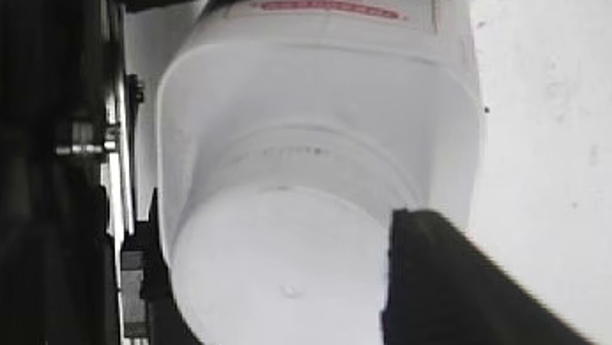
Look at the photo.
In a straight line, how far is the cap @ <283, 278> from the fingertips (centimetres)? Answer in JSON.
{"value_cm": 1.1}
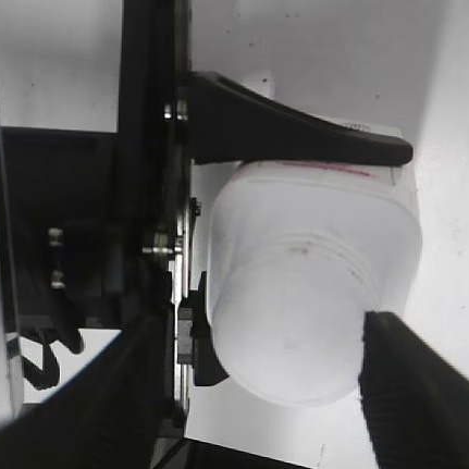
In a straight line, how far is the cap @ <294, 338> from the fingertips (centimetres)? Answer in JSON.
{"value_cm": 0.8}
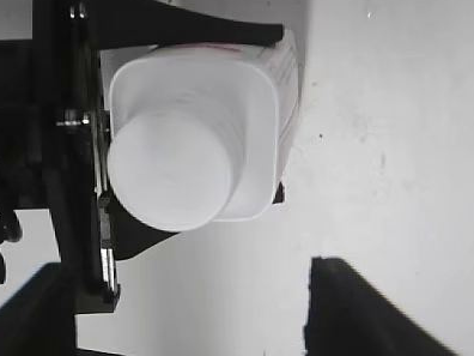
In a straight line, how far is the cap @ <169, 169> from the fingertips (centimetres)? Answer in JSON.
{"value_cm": 5.5}
